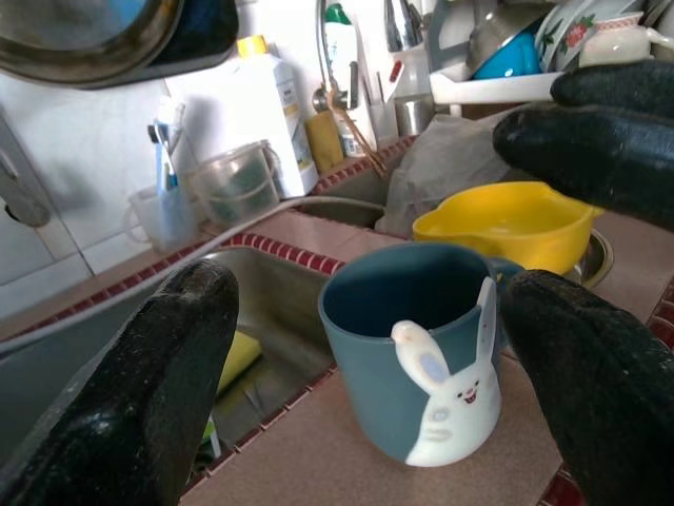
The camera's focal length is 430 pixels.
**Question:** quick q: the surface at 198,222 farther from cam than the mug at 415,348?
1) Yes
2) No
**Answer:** 1) Yes

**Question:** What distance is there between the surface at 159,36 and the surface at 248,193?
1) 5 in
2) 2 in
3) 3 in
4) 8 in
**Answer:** 4) 8 in

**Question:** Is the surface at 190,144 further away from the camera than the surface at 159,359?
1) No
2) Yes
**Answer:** 2) Yes

